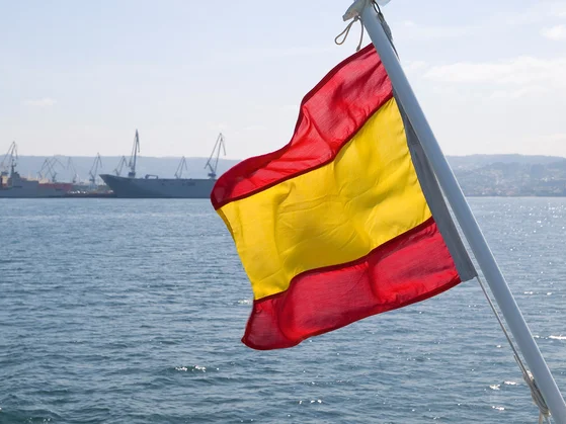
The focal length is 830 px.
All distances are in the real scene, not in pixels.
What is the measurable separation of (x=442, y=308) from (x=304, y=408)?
608 inches

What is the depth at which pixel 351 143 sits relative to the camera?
214 inches

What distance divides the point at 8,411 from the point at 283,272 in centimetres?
1372

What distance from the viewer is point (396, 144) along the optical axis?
529 cm

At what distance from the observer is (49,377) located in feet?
66.7

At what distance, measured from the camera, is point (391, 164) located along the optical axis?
5.33 m

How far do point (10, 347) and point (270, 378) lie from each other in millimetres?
8311

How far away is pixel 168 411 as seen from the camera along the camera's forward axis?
17.8 m

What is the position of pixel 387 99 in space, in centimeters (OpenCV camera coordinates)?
(66, -71, 526)

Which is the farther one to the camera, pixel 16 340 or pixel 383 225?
pixel 16 340

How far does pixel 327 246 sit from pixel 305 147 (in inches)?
26.5

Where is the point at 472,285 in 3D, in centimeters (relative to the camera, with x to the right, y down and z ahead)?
(901, 352, 3949)

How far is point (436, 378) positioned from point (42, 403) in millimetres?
9457

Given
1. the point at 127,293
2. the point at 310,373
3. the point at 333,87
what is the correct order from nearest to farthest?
1. the point at 333,87
2. the point at 310,373
3. the point at 127,293

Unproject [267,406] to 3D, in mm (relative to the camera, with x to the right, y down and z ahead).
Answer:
(-334, 4280, 18232)

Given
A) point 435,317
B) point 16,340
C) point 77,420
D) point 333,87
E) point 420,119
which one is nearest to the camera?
point 420,119

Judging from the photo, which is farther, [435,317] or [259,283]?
[435,317]

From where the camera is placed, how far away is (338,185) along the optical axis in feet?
18.0

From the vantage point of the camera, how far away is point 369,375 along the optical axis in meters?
20.9

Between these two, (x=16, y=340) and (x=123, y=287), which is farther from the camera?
(x=123, y=287)

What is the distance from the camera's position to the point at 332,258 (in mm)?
5566

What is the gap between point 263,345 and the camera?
5507mm

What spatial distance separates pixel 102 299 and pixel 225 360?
45.7 ft
